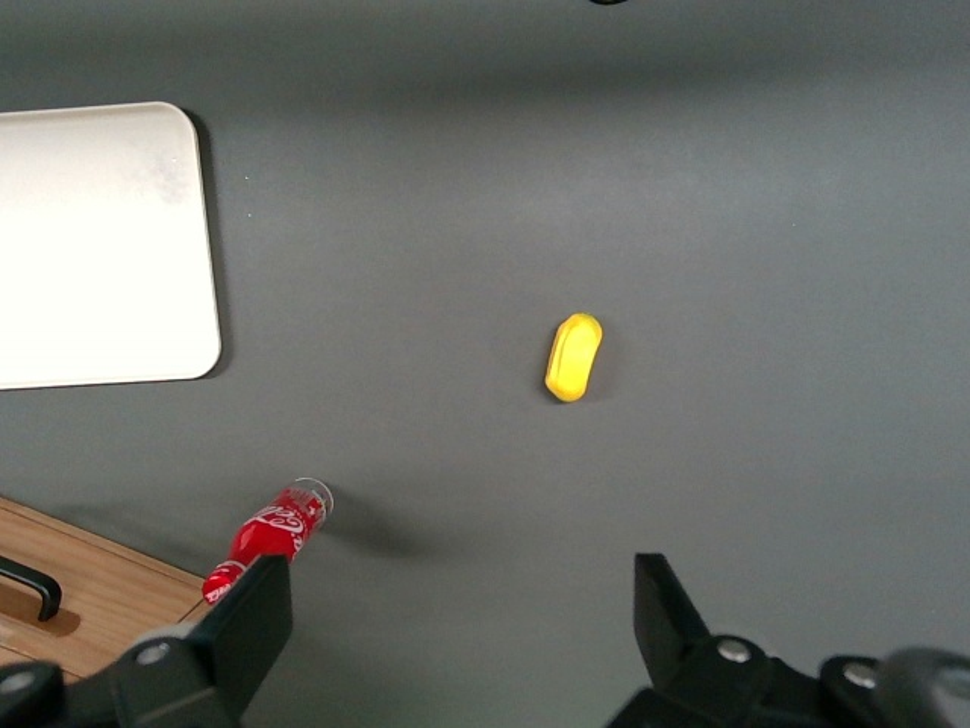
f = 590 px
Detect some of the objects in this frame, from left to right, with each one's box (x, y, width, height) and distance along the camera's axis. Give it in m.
- white tray: [0, 103, 220, 287]; 0.571 m
- wooden box: [0, 499, 206, 182]; 0.545 m
- red soda bottle: [203, 478, 130, 126]; 0.543 m
- yellow plastic object: [546, 312, 56, 90]; 0.534 m

